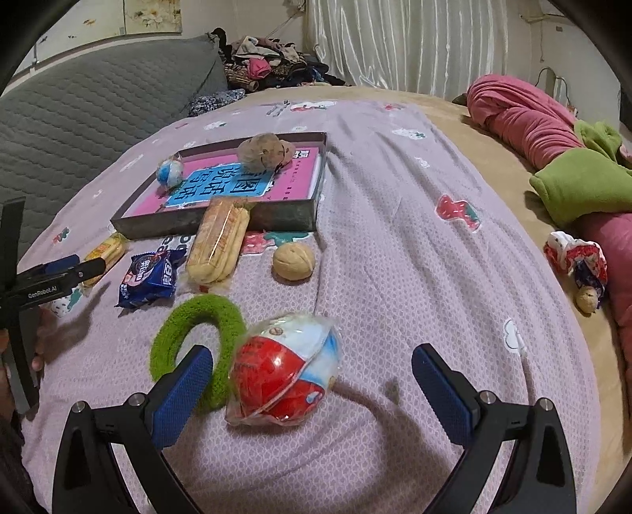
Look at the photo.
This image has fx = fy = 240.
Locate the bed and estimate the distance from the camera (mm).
(x=395, y=221), 232 mm
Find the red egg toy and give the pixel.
(x=284, y=375)
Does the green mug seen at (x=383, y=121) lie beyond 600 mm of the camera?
There isn't a green mug in this view.
